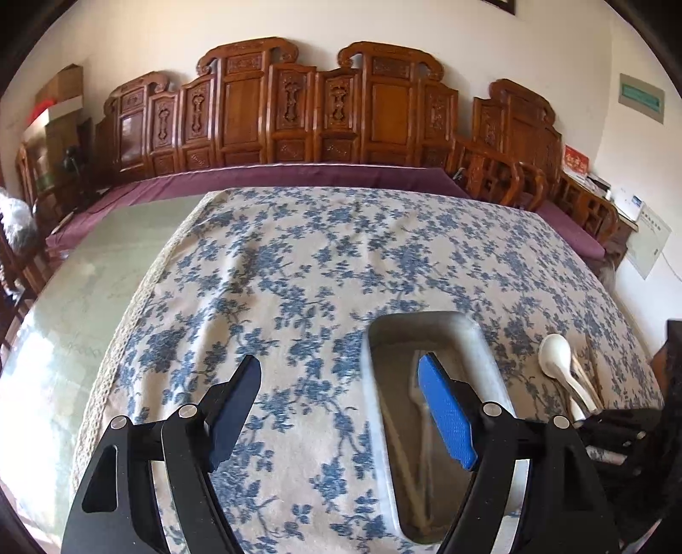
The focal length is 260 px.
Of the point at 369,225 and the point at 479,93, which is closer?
the point at 369,225

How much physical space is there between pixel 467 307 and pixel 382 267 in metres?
0.140

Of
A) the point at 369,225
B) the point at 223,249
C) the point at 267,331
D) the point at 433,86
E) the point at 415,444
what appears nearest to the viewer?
the point at 415,444

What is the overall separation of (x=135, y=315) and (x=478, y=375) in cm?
44.2

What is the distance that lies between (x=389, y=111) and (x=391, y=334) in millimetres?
1176

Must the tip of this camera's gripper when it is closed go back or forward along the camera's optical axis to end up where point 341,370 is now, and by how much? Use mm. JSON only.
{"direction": "forward", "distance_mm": 133}

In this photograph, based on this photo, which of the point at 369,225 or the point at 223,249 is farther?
the point at 369,225

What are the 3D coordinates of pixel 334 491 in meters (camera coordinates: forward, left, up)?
(0.174, 0.005, -0.170)

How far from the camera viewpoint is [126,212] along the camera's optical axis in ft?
1.719

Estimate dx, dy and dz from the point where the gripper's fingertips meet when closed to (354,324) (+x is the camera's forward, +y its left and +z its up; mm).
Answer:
(178, -17, -6)

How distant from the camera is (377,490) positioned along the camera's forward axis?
0.175 metres

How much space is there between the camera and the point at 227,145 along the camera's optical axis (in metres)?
1.055

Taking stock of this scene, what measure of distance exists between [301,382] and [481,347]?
0.609ft

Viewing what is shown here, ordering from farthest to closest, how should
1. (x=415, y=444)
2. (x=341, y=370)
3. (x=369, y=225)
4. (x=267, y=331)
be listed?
(x=369, y=225)
(x=267, y=331)
(x=341, y=370)
(x=415, y=444)

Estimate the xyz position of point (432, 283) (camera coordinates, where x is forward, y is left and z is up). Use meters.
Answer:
(0.368, -0.134, 0.010)

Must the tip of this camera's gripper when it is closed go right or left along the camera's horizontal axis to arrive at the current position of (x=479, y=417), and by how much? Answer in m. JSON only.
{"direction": "right", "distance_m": 0.044}

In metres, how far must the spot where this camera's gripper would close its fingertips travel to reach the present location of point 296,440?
0.133

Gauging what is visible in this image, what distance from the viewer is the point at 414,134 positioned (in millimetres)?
1070

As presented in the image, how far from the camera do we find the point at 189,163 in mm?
1073

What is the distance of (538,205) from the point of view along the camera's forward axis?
28.07 inches

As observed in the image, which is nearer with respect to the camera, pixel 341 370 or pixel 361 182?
pixel 341 370

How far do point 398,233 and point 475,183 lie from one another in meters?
0.732

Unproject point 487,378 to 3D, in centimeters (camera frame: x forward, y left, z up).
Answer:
(21.8, -14.5, -8.7)

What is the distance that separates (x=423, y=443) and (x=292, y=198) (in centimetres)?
52.1

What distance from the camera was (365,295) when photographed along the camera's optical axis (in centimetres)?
34.4

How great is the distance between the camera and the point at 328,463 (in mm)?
192

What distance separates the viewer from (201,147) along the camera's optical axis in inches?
41.00
